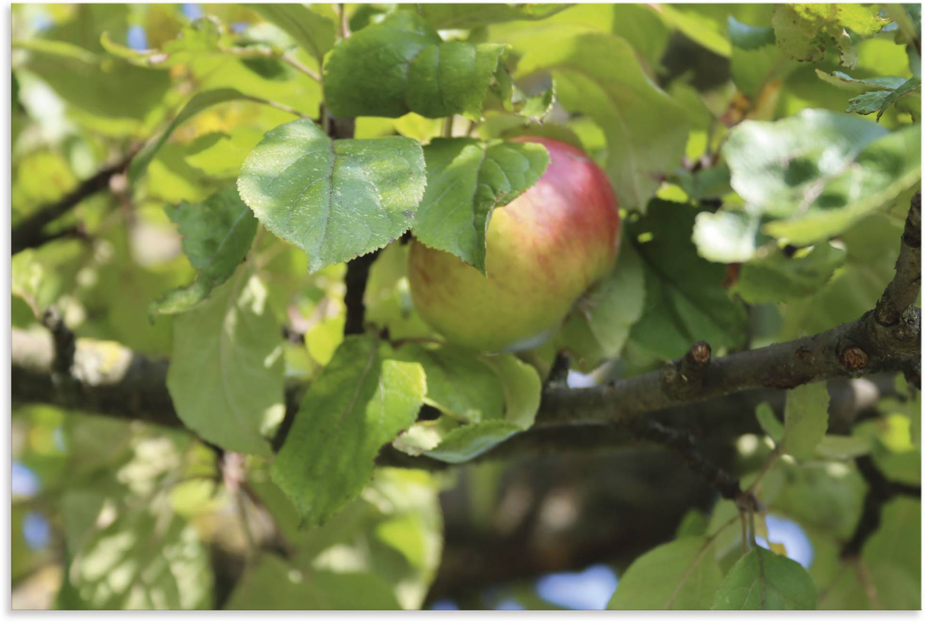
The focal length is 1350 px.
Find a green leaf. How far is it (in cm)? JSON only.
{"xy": [346, 425], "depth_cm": 42.1}
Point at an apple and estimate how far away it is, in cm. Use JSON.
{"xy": [524, 259], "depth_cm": 42.0}
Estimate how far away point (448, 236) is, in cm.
38.0
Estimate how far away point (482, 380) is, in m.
0.44
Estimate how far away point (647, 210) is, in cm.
48.1
